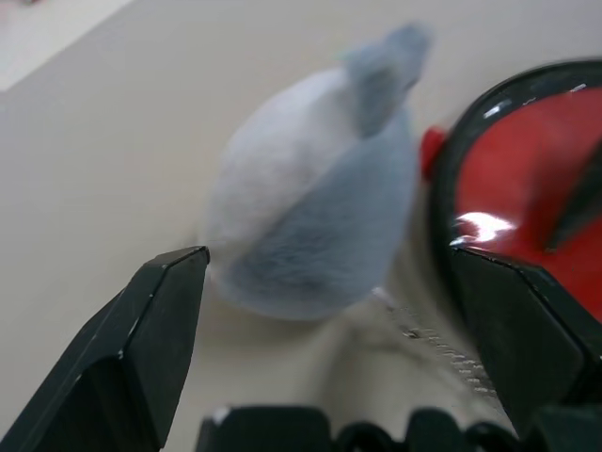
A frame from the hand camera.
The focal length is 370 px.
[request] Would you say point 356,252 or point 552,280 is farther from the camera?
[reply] point 356,252
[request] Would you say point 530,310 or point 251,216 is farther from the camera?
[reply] point 251,216
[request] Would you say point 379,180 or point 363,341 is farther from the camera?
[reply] point 363,341
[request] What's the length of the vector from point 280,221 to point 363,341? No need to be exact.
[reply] 0.07 m
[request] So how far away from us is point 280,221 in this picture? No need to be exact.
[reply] 0.09 m
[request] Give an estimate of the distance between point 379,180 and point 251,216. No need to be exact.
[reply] 0.03 m
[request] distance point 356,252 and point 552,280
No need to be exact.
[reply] 0.05 m
